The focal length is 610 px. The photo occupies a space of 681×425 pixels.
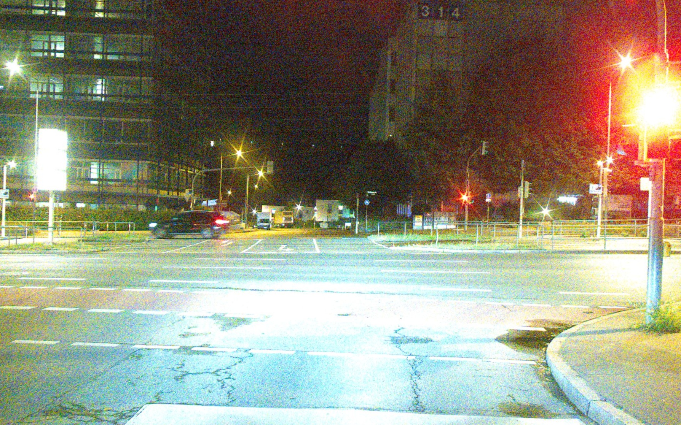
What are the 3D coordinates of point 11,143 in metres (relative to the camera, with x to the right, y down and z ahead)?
(-31.44, -6.26, 59.37)

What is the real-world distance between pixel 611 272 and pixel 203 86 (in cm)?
6995

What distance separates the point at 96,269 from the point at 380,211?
45.4 metres

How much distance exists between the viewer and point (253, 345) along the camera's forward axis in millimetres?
7407

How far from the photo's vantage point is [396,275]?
15772mm

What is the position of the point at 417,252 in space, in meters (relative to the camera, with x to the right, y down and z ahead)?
(2.93, 1.46, 23.29)

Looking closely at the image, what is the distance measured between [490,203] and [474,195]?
765 cm

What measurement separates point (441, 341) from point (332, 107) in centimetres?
2431

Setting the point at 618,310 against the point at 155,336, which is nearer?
the point at 155,336

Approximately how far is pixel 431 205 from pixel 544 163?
1395 centimetres

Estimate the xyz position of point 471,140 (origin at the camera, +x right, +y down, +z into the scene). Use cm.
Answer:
(1109, -587, 5198)

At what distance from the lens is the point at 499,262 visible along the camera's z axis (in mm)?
19710

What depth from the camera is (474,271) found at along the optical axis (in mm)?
16891

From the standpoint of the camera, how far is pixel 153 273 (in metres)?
15.7

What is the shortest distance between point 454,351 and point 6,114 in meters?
62.6

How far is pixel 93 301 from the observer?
34.3 feet

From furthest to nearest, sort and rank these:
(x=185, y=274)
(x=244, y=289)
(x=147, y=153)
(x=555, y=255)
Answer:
(x=147, y=153)
(x=555, y=255)
(x=185, y=274)
(x=244, y=289)

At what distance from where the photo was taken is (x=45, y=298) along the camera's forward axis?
10701mm

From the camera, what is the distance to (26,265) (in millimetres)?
18616

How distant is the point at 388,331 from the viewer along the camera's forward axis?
837 cm

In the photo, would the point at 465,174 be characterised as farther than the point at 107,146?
No

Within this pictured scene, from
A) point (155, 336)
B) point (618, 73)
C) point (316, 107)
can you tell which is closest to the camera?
point (155, 336)

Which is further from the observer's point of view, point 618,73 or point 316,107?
point 618,73
